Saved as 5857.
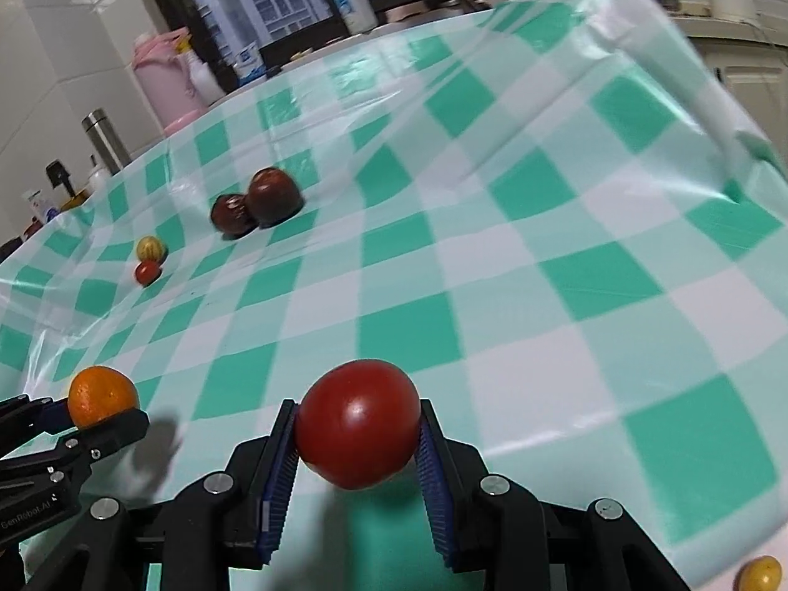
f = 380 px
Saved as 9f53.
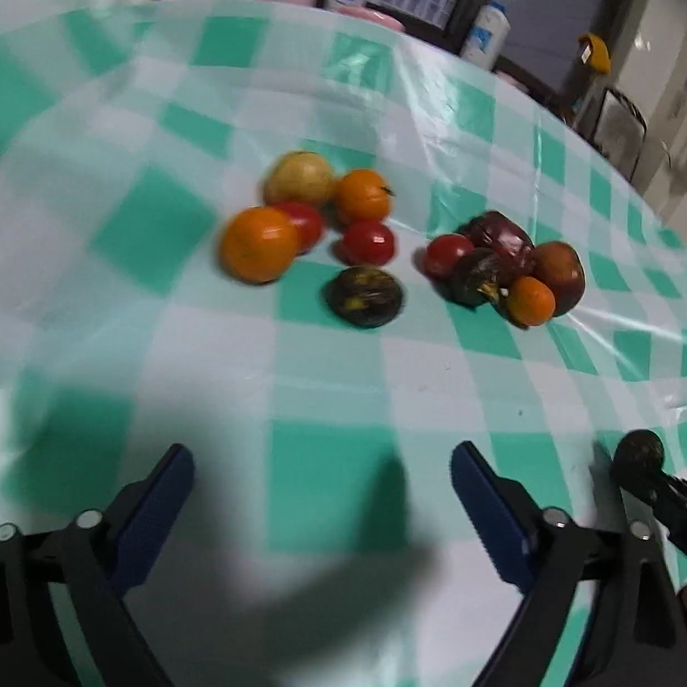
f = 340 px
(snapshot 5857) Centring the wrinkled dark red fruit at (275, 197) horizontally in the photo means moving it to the right.
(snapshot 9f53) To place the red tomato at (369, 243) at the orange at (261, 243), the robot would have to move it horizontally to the left in the image.
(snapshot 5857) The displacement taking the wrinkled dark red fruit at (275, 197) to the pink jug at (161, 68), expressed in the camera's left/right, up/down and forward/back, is 39.1 cm to the left, 48.0 cm up and 29.5 cm forward.
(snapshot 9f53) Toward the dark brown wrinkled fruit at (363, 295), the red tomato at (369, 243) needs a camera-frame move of 0.8 cm to the left, 4.0 cm down and 3.2 cm back.
